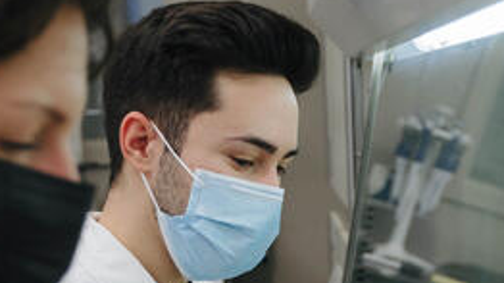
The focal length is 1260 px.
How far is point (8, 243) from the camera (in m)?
0.74
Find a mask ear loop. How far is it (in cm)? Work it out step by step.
Position in the image: (176, 158)
Opposite edges: (156, 124), (162, 212)
Apparent size = √((162 - 156)² + (212 - 124)²) = 88 px
Physical size ≈ 8.7 cm
Distance from the camera = focal length · physical size / apparent size = 1260 · 8.7 / 88 = 124.6 cm
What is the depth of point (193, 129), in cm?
124.2
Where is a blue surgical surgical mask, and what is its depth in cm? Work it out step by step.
Position in the image: (220, 224)
Opposite edges: (158, 216), (279, 230)
Apparent size = √((279 - 158)² + (230 - 216)²) = 122 px
Physical size ≈ 12.1 cm
Distance from the camera = focal length · physical size / apparent size = 1260 · 12.1 / 122 = 125.0 cm
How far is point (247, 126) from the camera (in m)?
1.24
